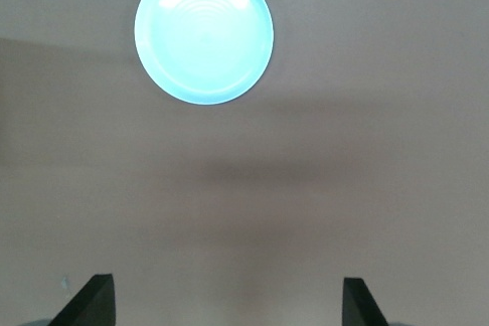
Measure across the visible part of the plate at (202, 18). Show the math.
Physical size ≈ 18.6 cm
Edge pixels: (135, 33), (273, 33)
Size in the image = 273 - 135 = 138 px
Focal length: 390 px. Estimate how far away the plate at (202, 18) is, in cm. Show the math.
Depth = focal length × physical size / size in the image = 390 × 18.6 / 138 = 52.6 cm
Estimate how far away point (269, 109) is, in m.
0.569
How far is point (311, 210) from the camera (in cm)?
61.4
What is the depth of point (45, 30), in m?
0.534
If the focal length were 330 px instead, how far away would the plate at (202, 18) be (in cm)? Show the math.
Depth = focal length × physical size / size in the image = 330 × 18.6 / 138 = 44.5 cm
